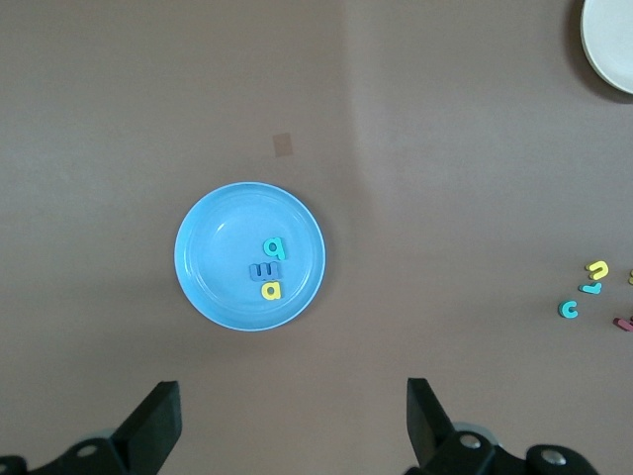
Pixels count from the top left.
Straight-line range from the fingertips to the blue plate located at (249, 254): 14.7 inches.
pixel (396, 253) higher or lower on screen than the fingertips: Higher.
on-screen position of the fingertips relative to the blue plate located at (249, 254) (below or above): Below.
